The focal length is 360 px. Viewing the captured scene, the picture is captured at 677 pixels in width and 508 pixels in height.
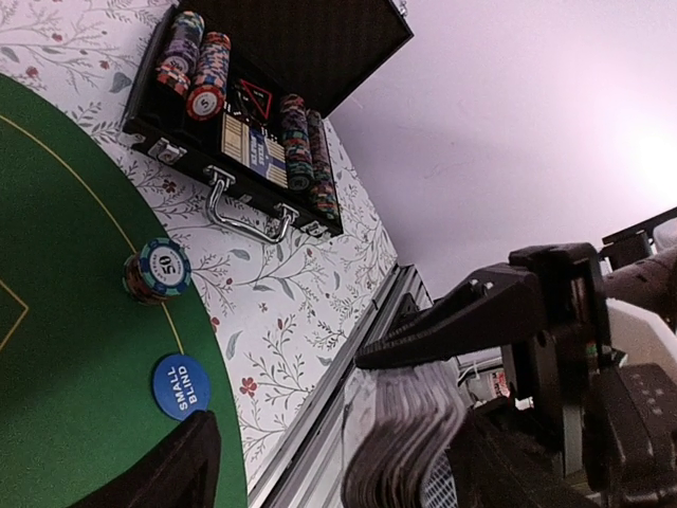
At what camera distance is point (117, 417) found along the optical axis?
0.583ft

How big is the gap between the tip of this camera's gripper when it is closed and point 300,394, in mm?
258

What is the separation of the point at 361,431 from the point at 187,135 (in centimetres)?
26.4

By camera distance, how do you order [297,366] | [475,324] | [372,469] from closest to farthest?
[372,469]
[475,324]
[297,366]

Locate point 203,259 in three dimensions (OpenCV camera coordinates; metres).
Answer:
(-0.112, 0.009, 0.293)

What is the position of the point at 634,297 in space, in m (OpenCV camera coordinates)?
(0.134, 0.022, 0.122)

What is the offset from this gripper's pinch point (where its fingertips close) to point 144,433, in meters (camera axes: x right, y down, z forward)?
(-0.123, 0.066, 0.095)

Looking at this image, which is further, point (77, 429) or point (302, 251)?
point (302, 251)

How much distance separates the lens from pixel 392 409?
87 mm

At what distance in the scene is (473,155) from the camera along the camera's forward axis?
637 mm

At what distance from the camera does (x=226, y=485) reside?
21.9cm

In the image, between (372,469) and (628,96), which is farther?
(628,96)

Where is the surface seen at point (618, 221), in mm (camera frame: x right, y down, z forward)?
(567, -55, 569)

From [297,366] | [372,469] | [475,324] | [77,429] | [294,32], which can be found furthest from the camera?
[294,32]

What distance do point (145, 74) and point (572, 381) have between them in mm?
359

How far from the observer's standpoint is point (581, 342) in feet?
0.361

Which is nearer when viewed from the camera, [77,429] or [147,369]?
[77,429]

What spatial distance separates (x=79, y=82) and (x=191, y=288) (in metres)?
0.203

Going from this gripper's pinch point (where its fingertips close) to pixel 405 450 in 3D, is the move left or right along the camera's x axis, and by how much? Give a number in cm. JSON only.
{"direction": "right", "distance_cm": 1.7}

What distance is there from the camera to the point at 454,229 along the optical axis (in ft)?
2.302

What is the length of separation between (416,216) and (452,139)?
173 mm

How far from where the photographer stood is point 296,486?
10.89 inches

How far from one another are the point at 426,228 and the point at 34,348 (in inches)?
26.85

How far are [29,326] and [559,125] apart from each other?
0.765m

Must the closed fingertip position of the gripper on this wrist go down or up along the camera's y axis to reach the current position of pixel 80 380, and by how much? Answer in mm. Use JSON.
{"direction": "down", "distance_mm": 26}

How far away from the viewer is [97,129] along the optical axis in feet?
0.772

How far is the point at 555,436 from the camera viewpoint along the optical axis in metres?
0.115
